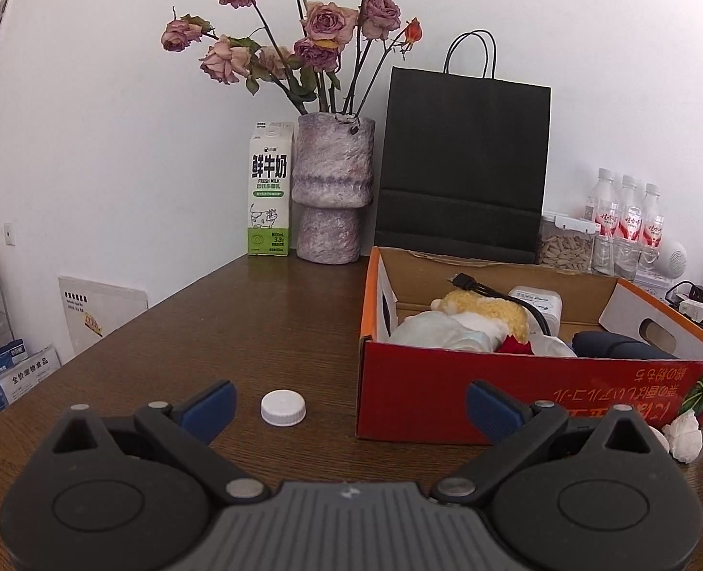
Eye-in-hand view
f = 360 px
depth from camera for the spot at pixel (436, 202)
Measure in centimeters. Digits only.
52.5
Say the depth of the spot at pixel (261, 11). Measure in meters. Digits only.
0.568
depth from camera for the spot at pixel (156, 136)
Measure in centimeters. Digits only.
69.0
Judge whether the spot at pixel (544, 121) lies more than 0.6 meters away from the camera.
no
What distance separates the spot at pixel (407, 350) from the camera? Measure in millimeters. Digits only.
183
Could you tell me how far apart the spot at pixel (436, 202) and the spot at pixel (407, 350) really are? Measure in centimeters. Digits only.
38.9
